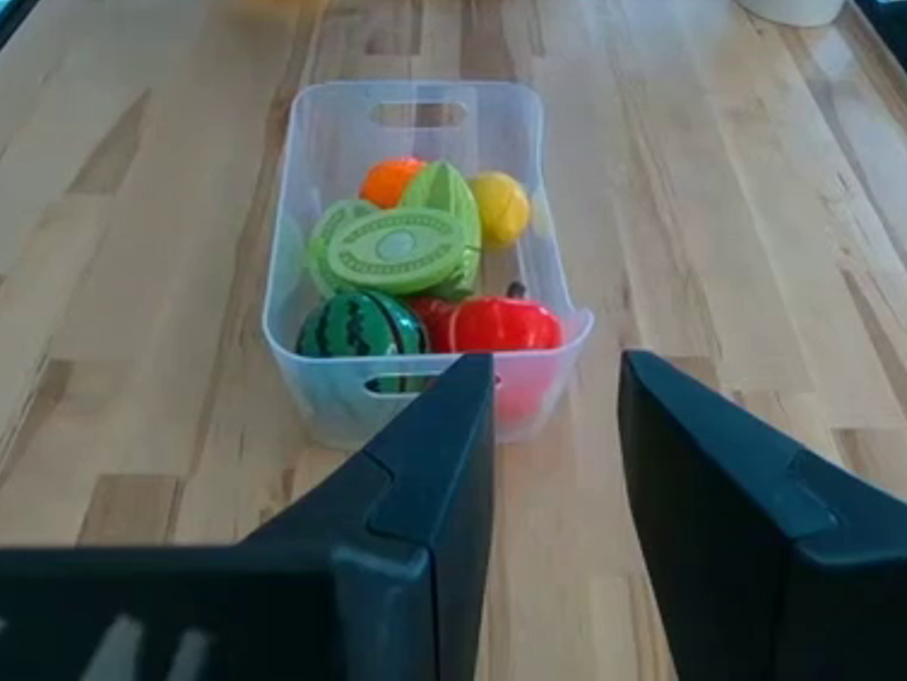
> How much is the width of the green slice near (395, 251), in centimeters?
about 6.7 centimeters
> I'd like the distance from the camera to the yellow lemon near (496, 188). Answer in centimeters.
about 40.5 centimeters
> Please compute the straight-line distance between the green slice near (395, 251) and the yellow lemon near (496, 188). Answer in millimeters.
about 64 millimeters
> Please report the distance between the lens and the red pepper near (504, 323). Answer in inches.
about 13.8 inches
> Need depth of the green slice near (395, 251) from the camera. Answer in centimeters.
about 37.9 centimeters
